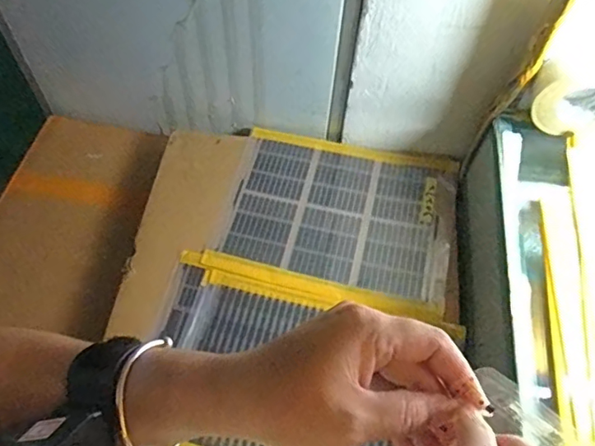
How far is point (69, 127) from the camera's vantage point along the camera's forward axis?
1.215 m

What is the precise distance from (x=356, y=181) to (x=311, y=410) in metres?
0.843

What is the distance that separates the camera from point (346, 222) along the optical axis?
1018 mm

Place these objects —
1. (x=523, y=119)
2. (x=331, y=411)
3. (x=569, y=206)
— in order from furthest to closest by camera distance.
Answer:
(x=523, y=119) → (x=569, y=206) → (x=331, y=411)

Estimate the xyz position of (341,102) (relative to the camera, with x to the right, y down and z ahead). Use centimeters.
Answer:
(8.7, -23.9, 105.2)

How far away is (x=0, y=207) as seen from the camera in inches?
39.76

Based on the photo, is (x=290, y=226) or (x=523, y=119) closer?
(x=523, y=119)

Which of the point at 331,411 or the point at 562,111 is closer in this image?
the point at 331,411

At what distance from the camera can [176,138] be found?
109.5 cm

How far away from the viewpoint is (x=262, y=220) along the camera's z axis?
1.010m

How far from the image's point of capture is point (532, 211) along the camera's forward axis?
802mm

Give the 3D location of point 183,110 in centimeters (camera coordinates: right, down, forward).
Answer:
(-24.6, -24.3, 112.6)

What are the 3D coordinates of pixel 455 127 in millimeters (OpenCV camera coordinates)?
(301, -181, 1024)

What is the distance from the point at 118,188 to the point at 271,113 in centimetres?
35.1

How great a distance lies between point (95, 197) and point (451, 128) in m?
0.711

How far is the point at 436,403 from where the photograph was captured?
0.879 feet

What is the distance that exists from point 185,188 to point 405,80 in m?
0.461

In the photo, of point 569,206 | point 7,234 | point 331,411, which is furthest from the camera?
point 7,234

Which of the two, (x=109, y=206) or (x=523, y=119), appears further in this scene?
(x=109, y=206)

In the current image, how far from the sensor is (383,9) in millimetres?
852

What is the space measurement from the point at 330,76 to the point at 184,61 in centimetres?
28.7

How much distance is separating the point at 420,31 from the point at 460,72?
0.356 feet

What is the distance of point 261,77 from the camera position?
105.3 centimetres
